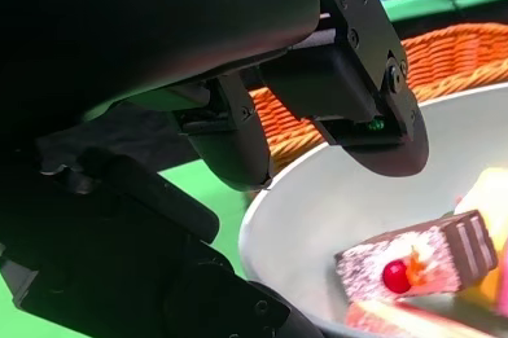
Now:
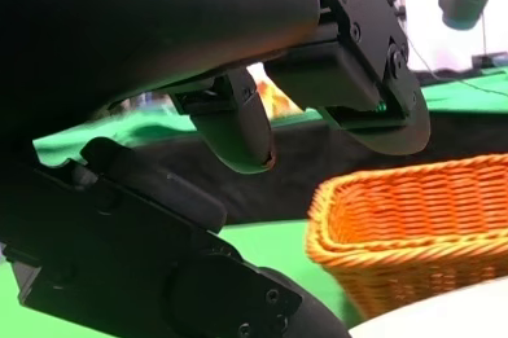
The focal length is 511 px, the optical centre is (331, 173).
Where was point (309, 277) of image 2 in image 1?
[210, 204]
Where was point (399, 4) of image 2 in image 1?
out of view
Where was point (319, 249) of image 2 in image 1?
hidden
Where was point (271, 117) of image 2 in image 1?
hidden
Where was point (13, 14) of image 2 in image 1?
on the gripper
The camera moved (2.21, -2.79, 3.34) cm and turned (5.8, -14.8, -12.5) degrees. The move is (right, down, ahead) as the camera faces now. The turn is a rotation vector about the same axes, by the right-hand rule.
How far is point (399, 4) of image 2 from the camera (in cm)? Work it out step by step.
Same point in image 1: out of view, so can't triangulate
Depth by eye ≈ 200.0 cm
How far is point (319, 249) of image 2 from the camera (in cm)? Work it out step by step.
Same point in image 1: hidden, so can't triangulate
Depth by eye ≈ 30.8 cm
